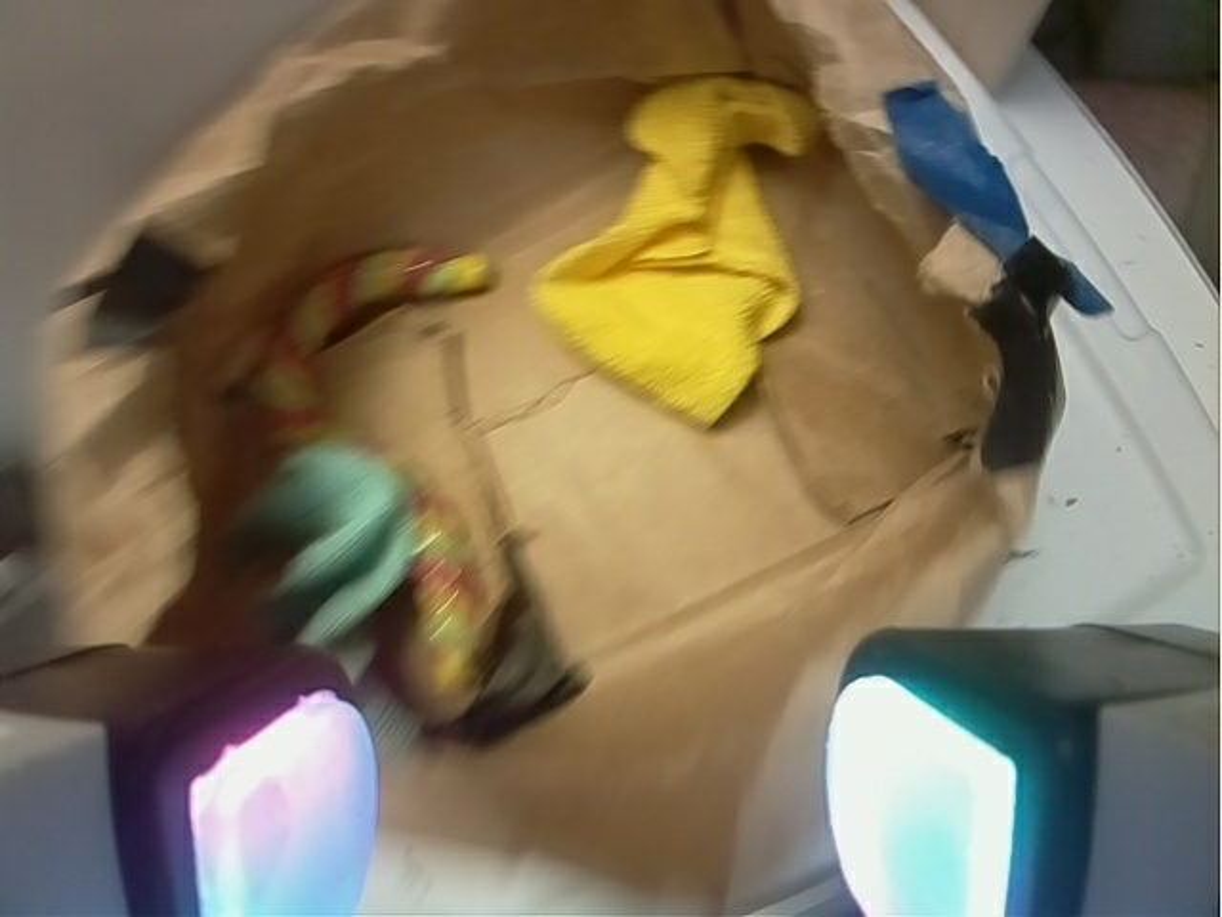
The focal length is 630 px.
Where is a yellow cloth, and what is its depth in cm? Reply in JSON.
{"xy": [688, 256], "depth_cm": 21.8}
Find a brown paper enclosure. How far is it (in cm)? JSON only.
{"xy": [631, 574], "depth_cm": 21.9}
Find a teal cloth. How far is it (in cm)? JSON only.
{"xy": [335, 526], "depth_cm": 19.9}
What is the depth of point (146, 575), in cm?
13.9
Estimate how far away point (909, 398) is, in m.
0.213
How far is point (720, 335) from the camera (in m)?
0.208
